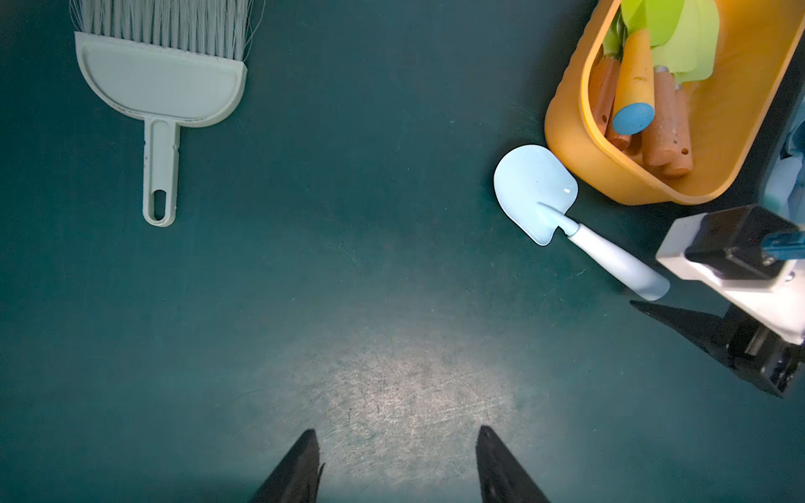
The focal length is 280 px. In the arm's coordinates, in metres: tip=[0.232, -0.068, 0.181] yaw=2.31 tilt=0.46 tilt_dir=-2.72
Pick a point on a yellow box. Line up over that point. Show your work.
Yellow box: pixel (570, 143)
Going straight down, the gripper lands at: (370, 316)
Error right in the picture ≈ 0.175 m
Error up in the picture ≈ 0.145 m
Picture right, in the arm's axes = (cos(yaw), sin(yaw)) = (cos(2.31), sin(2.31)) = (-0.674, 0.739)
Picture up, in the arm's axes = (-sin(yaw), cos(yaw)) = (-0.739, -0.674)
Move = error right · picture right + error up · picture up = 0.175 · (-0.674, 0.739) + 0.145 · (-0.739, -0.674) = (-0.225, 0.032) m
Target = tip + move = (0.232, -0.068) + (-0.225, 0.032) = (0.007, -0.036) m
Distance to move = √((-0.225)² + 0.032²) = 0.227 m
Already lined up (within 0.02 m)? 0.227 ≥ 0.02, so no
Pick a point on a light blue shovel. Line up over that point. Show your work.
Light blue shovel: pixel (536, 191)
Going straight down, the gripper lands at: (370, 316)
Error right in the picture ≈ 0.161 m
Error up in the picture ≈ 0.111 m
Picture right, in the arm's axes = (cos(yaw), sin(yaw)) = (cos(2.31), sin(2.31)) = (-0.674, 0.739)
Picture up, in the arm's axes = (-sin(yaw), cos(yaw)) = (-0.739, -0.674)
Move = error right · picture right + error up · picture up = 0.161 · (-0.674, 0.739) + 0.111 · (-0.739, -0.674) = (-0.191, 0.044) m
Target = tip + move = (0.232, -0.068) + (-0.191, 0.044) = (0.041, -0.024) m
Distance to move = √((-0.191)² + 0.044²) = 0.196 m
Already lined up (within 0.02 m)? 0.196 ≥ 0.02, so no
